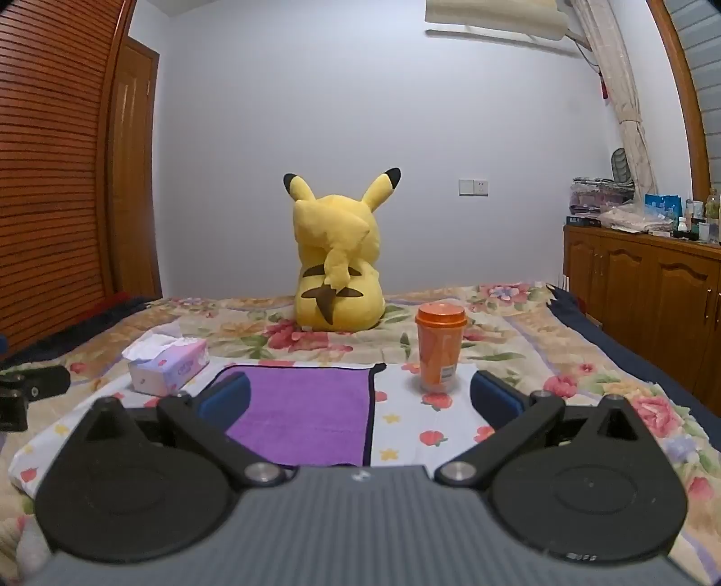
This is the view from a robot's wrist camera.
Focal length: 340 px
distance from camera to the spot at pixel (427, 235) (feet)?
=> 6.1ft
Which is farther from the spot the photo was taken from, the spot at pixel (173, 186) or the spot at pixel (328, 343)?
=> The spot at pixel (173, 186)
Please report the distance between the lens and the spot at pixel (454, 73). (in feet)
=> 5.3ft
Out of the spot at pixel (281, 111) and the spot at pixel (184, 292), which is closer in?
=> The spot at pixel (281, 111)
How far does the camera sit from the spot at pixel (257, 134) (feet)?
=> 5.8ft
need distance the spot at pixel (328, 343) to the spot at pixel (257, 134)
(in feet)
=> 5.1ft
